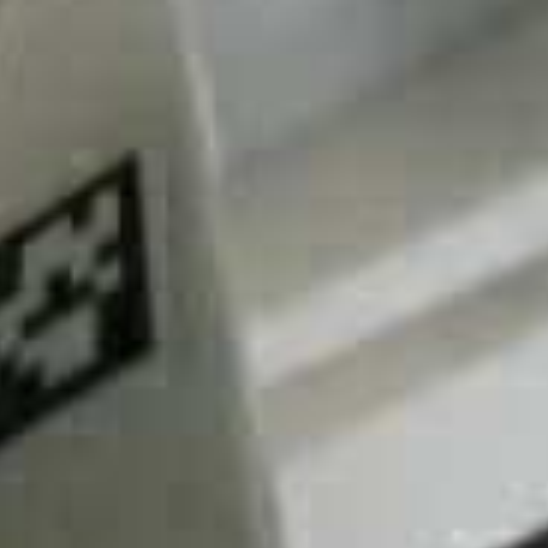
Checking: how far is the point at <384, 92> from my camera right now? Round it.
16 cm

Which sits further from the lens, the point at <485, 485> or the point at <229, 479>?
The point at <485, 485>

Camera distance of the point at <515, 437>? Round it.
15 cm

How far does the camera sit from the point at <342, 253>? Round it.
14 cm

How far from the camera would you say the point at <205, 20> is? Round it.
15 cm

